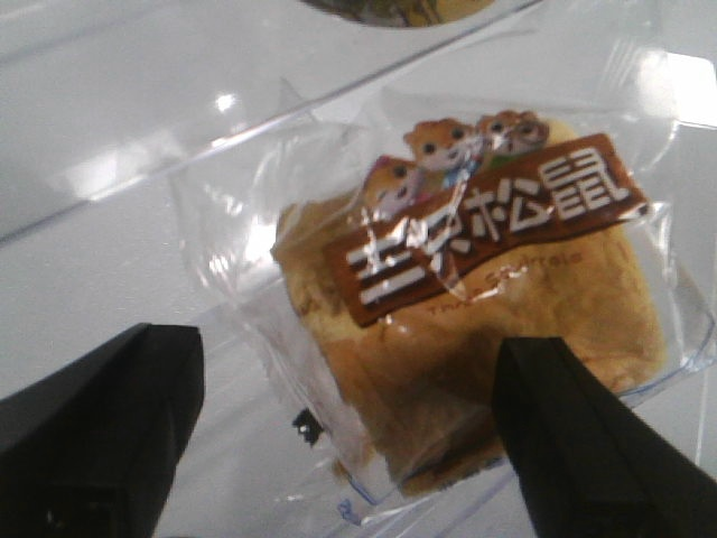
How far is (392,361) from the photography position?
0.389ft

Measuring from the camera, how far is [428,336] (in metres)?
0.119

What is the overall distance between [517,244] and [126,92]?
28.6 centimetres

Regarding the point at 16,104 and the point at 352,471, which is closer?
the point at 352,471

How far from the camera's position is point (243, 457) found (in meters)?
0.250

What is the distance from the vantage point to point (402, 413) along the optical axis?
0.119 metres

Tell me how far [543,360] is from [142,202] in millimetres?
253

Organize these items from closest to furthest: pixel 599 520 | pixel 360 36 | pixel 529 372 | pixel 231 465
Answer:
1. pixel 599 520
2. pixel 529 372
3. pixel 231 465
4. pixel 360 36

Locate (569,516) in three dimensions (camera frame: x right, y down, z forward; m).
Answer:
(0.028, 0.036, 0.073)

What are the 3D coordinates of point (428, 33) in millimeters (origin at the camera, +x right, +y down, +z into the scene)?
(49, -148, 388)

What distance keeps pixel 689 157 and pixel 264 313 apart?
0.978 feet

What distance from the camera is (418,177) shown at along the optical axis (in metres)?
0.133

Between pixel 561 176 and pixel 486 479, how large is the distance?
0.183 m

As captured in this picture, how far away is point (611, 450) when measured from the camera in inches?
3.04

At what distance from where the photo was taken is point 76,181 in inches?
11.84

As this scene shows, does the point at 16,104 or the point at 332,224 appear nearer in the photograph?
the point at 332,224

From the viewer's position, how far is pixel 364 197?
131 mm
